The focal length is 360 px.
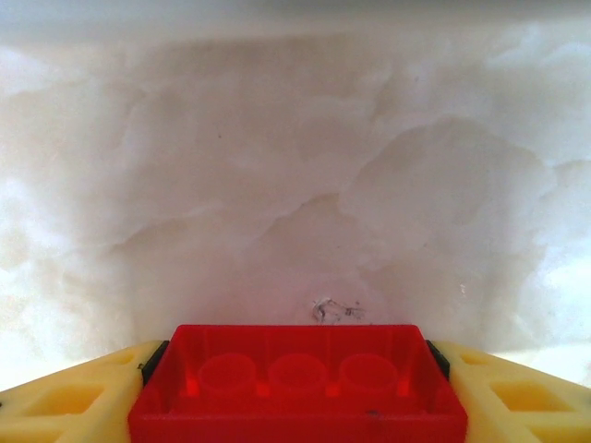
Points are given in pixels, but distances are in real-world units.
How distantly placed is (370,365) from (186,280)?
4.9cm

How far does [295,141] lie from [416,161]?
0.029 m

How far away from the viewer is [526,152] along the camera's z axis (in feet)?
0.274

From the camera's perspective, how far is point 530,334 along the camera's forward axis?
9.8 centimetres

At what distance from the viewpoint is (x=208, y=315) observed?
95 millimetres

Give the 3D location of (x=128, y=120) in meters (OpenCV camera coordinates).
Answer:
(-0.038, -0.024, 0.081)

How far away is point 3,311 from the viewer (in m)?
0.095

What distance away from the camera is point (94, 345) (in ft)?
0.322

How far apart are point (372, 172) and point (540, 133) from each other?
0.129 ft

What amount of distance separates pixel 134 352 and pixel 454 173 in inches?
3.35

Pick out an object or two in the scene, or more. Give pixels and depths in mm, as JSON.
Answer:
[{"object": "small red studded plastic brick", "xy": [297, 399], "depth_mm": 74}]

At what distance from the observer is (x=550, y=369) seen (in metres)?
0.101

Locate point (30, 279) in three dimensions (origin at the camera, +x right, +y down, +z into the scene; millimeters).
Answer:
(-68, 14, 92)

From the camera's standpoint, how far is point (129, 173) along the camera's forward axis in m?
0.085

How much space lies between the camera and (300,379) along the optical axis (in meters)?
0.078

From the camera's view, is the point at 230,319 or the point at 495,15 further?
the point at 230,319
